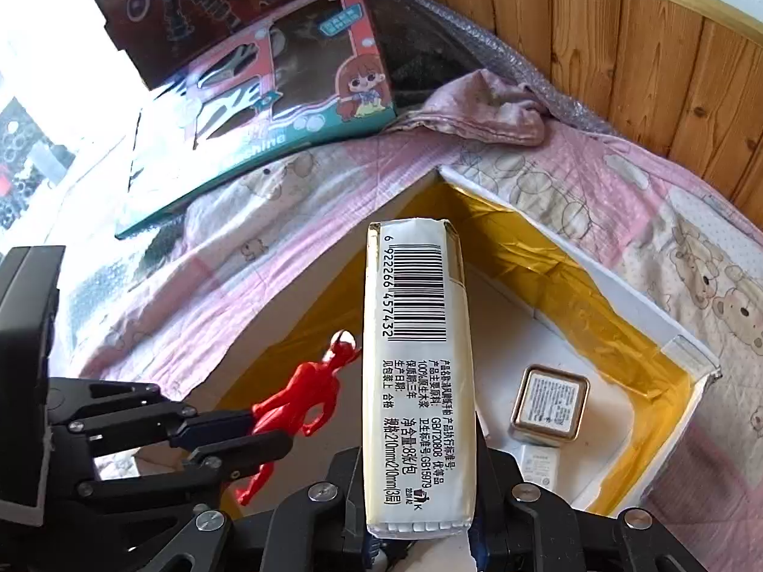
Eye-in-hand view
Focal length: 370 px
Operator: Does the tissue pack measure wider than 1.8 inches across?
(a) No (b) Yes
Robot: (a)
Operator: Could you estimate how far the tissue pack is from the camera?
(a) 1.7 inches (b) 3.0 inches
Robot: (b)
